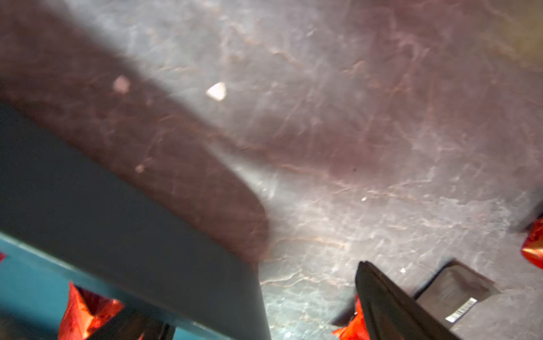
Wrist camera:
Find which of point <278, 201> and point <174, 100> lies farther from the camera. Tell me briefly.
Looks like point <278, 201>.

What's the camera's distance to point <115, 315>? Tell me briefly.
It's about 0.063 m away.

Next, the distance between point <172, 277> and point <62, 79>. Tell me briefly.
Straight line: 0.107 m.

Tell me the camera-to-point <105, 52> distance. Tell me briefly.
I'd say 0.094 m.

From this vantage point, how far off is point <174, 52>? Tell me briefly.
It's 0.099 m away.

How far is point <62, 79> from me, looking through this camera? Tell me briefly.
0.095 m, roughly.

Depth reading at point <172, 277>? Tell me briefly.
Looks like 0.086 m.

